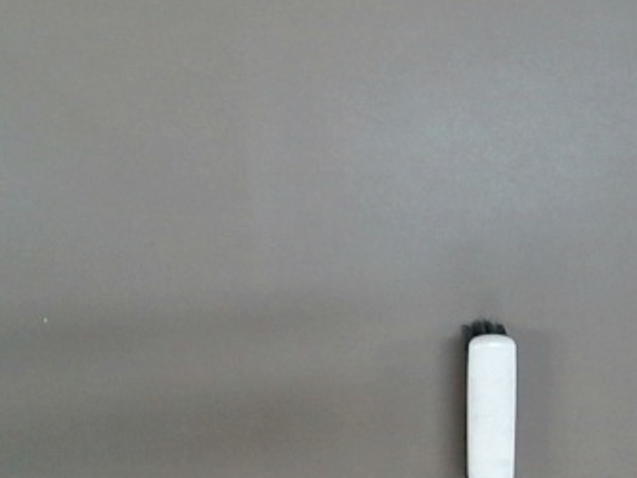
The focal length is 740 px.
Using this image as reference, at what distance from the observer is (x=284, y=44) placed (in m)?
0.627

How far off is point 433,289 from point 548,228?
110mm

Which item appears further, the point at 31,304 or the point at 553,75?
the point at 31,304

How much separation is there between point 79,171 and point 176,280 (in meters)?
0.122

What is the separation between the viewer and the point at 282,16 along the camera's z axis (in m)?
0.626

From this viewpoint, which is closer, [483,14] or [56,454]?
[483,14]

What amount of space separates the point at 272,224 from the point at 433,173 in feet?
0.466

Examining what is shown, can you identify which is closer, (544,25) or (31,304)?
(544,25)

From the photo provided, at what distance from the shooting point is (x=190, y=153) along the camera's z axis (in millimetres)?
638

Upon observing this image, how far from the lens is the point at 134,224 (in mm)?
646

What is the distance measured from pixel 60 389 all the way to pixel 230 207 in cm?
21.8

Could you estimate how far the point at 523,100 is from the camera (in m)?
0.611

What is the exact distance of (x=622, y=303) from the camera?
0.611 metres

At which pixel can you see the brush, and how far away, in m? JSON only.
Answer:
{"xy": [488, 473], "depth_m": 0.585}

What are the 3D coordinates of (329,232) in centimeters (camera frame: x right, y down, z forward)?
(1.1, -0.5, 63.1)

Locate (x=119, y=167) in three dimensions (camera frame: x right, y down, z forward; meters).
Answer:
(-0.165, -0.059, 0.644)

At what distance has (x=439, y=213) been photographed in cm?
62.2

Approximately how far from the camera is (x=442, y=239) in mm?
622
